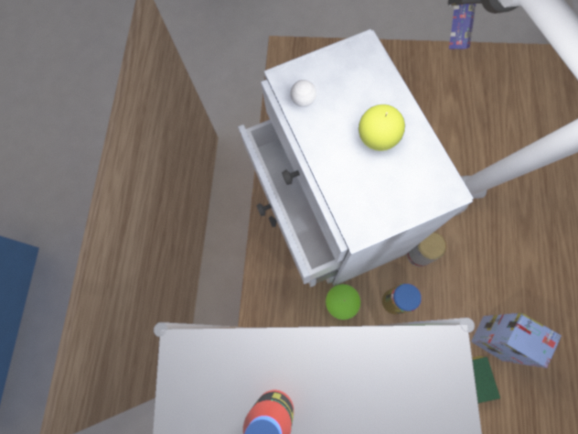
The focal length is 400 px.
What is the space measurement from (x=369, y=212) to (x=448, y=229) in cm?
53.3

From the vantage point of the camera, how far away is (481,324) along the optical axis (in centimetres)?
96.6

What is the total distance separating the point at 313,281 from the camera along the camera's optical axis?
32.44 inches

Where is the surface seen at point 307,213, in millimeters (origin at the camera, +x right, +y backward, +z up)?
(40, -839, 7)

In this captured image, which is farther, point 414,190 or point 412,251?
point 412,251

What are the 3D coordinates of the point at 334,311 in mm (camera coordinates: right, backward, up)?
(108, -944, -225)

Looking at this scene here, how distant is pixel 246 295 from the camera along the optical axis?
3.370 feet

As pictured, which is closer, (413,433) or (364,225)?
(413,433)

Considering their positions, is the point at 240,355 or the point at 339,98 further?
the point at 339,98

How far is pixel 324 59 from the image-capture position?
68.8cm

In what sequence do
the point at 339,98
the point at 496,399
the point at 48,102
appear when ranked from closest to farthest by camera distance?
the point at 339,98 < the point at 496,399 < the point at 48,102

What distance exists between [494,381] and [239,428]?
0.72m

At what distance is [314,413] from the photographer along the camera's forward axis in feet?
1.41

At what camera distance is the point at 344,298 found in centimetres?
93.7

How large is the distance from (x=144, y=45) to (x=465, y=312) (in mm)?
1117

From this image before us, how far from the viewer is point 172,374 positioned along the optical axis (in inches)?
17.57

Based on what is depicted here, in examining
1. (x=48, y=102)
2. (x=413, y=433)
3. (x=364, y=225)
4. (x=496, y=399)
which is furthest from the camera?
(x=48, y=102)

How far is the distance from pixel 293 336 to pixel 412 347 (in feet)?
0.44

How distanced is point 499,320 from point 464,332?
1.728 feet

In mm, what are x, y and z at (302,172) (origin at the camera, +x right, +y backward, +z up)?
(22, -658, 74)

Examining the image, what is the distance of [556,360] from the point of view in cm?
94.9

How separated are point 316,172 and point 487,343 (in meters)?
0.59

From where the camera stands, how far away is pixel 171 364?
0.45m
